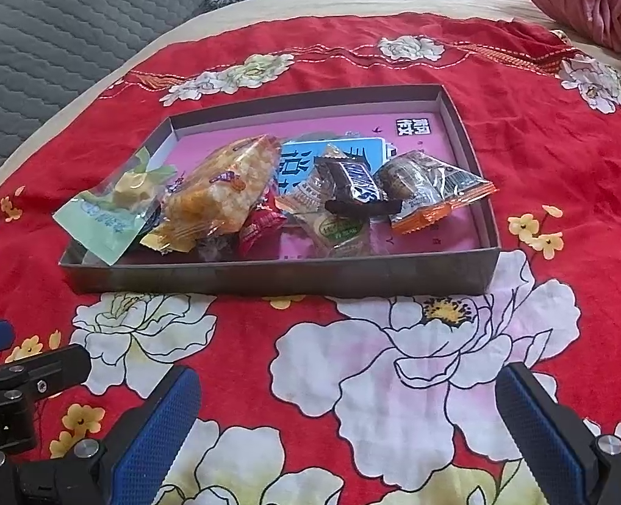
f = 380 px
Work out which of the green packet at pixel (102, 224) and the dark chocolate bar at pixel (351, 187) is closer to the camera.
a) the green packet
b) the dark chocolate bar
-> b
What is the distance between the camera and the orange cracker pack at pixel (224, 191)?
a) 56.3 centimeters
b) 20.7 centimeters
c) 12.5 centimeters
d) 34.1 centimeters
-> b
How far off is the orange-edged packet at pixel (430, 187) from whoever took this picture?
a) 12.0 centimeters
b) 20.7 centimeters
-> b
